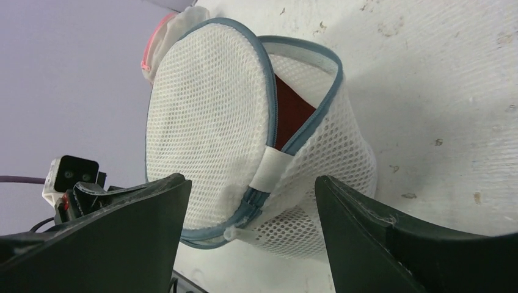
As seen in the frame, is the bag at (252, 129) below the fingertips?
no
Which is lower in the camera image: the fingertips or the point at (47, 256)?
the point at (47, 256)
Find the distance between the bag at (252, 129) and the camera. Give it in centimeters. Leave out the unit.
15.3
